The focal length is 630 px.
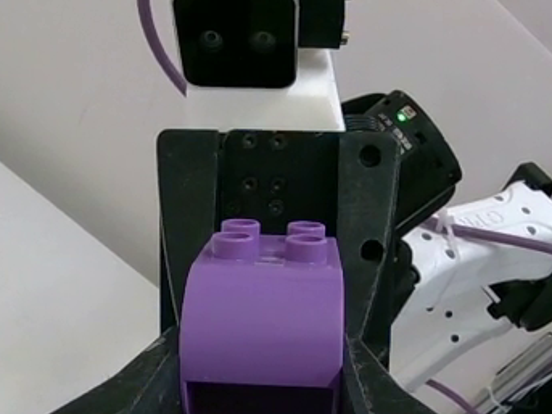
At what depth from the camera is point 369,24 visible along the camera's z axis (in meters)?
0.767

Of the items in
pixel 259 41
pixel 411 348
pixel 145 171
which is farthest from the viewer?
pixel 145 171

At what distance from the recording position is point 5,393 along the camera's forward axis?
55.9 cm

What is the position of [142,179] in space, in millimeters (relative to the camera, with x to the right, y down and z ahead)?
(-182, -36, 876)

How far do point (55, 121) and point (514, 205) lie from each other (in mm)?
635

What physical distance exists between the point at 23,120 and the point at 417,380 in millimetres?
635

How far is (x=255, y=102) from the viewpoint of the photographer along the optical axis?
9.39 inches

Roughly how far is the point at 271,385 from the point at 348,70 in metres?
0.698

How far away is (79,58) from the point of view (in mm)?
843

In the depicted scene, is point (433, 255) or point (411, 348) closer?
point (433, 255)

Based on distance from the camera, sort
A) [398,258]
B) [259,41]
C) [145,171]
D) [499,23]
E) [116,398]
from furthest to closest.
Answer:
[145,171], [499,23], [398,258], [259,41], [116,398]

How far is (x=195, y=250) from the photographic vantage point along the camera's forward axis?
0.660ft

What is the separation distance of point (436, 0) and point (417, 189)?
507mm

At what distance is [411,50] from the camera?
76.6 cm

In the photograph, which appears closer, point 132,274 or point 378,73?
point 378,73

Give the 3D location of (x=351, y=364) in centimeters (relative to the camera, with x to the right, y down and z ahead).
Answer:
(1.4, 3.0, 11.7)

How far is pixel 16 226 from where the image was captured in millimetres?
767

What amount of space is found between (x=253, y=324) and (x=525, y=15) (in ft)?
2.387

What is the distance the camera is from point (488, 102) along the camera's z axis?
767 millimetres

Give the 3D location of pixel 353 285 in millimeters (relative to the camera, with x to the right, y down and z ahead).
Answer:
(24, 24, 192)

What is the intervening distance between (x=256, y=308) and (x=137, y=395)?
32 millimetres

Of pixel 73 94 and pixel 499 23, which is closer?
pixel 499 23

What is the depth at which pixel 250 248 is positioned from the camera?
0.448 feet
